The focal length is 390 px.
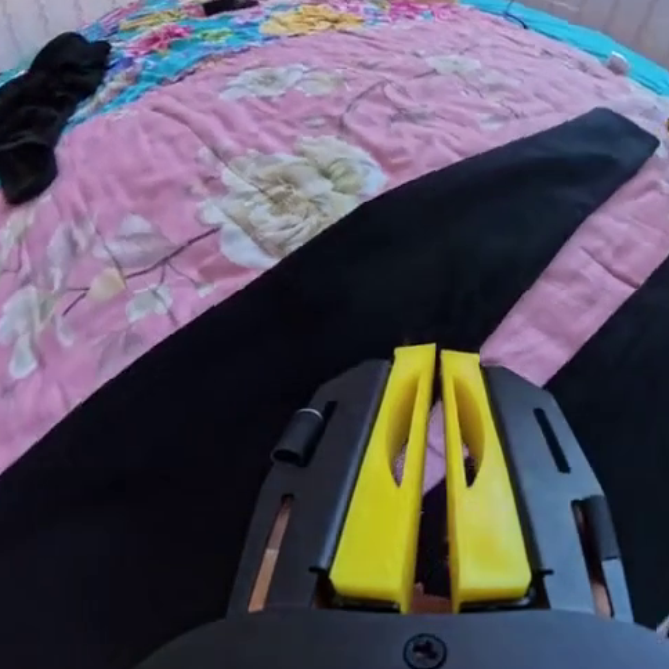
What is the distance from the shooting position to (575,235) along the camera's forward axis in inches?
11.84

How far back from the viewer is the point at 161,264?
33.5cm

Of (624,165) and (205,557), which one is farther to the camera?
(624,165)

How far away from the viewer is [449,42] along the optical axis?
58.4 centimetres

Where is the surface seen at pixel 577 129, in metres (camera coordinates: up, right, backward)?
(0.276, 0.297, -0.396)

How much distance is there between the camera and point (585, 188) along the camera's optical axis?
13.08 inches

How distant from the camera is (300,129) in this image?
41.8 centimetres

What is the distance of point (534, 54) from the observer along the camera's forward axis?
0.566m

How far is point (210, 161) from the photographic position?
1.311ft

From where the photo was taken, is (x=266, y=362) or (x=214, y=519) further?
(x=266, y=362)

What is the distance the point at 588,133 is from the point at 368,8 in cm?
69.1

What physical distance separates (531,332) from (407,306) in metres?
0.094

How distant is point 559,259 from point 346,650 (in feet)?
1.071

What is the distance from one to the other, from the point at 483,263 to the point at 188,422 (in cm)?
24.0

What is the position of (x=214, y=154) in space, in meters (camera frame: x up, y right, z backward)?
(0.195, -0.140, -0.404)

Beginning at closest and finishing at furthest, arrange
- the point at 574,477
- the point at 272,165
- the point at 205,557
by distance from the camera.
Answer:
1. the point at 574,477
2. the point at 205,557
3. the point at 272,165

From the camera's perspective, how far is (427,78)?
48.0cm

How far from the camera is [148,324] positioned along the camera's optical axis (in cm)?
30.2

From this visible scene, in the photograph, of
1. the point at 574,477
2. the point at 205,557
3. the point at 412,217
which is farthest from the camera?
the point at 412,217

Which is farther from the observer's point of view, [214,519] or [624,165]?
[624,165]

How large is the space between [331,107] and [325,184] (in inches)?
5.92

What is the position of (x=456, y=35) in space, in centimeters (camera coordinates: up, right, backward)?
(59.5, 20.0, -61.1)

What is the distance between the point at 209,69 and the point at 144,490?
2.094ft
